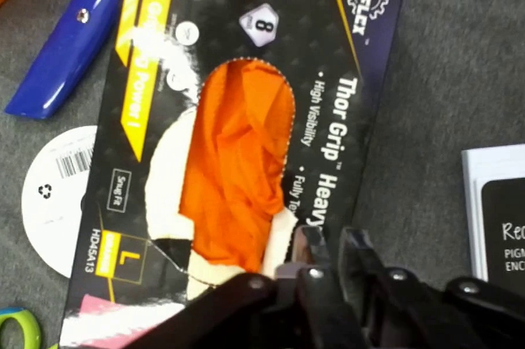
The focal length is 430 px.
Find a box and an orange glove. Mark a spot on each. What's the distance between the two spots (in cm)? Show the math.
Box: at (324, 38), depth ≈ 17.7 cm
Orange glove: at (232, 192), depth ≈ 18.0 cm
Gap across the image ≈ 7.5 cm
Depth gap = 18.0 − 17.7 = 0.3 cm
Straight-line distance = √(gap across the image² + depth gap²) = √(7.5² + 0.3²) = 7.5 cm
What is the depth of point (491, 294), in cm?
11.7
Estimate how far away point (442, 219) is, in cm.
25.4
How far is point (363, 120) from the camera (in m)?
0.181
